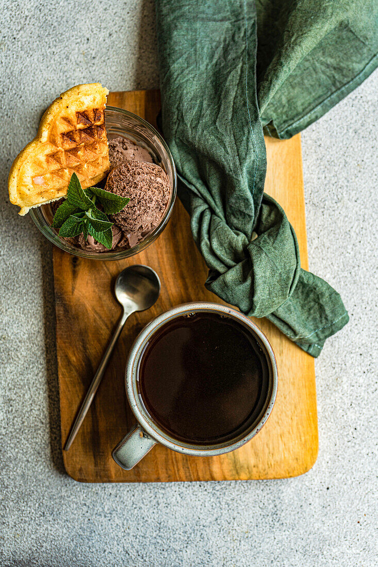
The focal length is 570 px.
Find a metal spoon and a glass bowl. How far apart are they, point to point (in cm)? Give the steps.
Metal spoon: pixel (132, 301), depth ≈ 39.0 cm
Glass bowl: pixel (159, 157), depth ≈ 38.1 cm
Gap across the image ≈ 9.8 cm
Depth gap = 39.0 - 38.1 = 0.9 cm
Distance = √(gap across the image² + depth gap²) = √(9.8² + 0.9²) = 9.8 cm
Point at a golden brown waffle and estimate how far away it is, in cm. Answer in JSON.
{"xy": [62, 148], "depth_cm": 33.1}
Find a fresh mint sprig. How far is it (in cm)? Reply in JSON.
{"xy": [88, 213], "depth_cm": 33.3}
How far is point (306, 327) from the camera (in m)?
0.396
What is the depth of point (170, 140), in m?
0.379
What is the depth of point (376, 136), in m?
0.448
